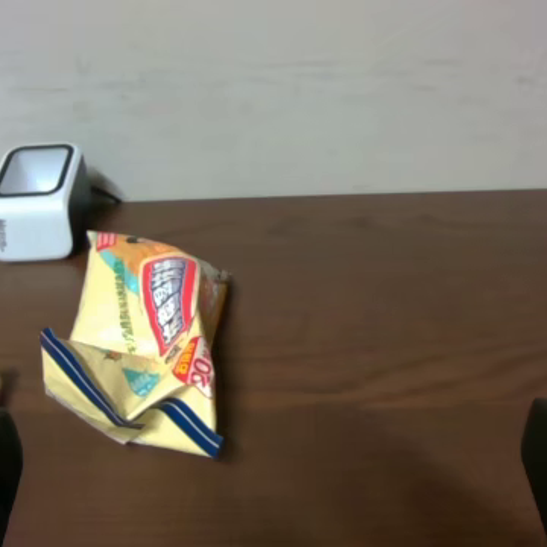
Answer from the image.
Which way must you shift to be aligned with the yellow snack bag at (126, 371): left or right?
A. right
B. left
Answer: B
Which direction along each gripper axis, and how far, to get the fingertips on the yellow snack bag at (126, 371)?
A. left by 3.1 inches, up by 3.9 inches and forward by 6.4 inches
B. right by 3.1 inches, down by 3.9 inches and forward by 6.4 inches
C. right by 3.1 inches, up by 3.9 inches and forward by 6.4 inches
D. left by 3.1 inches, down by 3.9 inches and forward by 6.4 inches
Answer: D
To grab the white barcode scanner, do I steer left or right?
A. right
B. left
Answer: B
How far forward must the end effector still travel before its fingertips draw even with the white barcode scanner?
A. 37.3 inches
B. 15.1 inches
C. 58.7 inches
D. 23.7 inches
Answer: B
